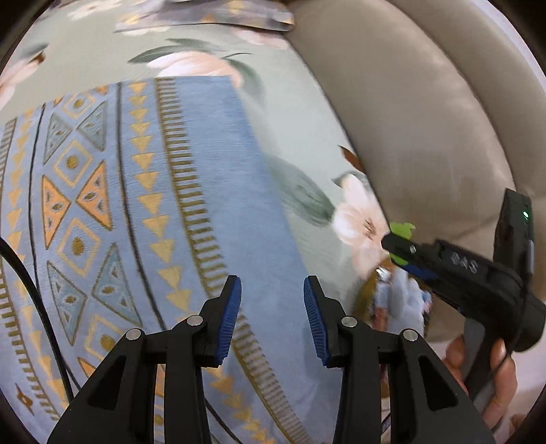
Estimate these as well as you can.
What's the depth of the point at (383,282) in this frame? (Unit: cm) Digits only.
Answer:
24.4
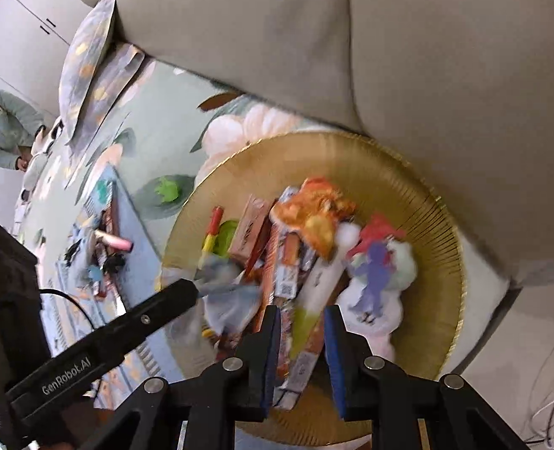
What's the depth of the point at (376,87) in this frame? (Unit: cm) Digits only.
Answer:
17.1
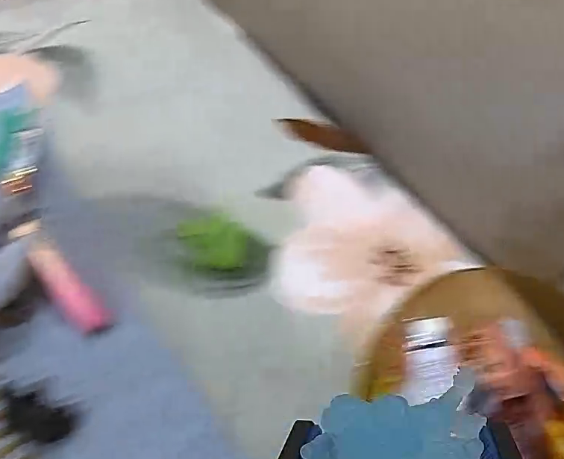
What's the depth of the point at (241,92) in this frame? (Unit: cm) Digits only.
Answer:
44.2
